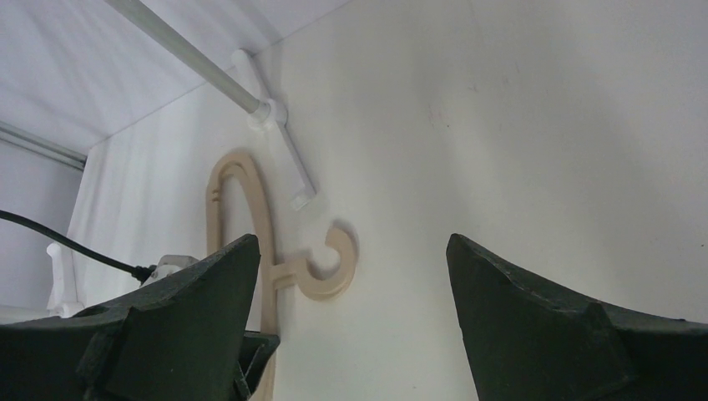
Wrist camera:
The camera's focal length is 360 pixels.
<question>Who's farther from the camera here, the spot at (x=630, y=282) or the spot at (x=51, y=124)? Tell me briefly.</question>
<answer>Probably the spot at (x=51, y=124).</answer>
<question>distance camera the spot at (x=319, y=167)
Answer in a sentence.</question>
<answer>That's 48.7 centimeters.</answer>
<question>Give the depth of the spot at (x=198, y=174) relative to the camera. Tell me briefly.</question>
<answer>61.2 centimeters, roughly.</answer>
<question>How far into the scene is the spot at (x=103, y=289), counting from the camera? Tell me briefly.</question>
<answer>About 62.6 centimeters from the camera.</answer>
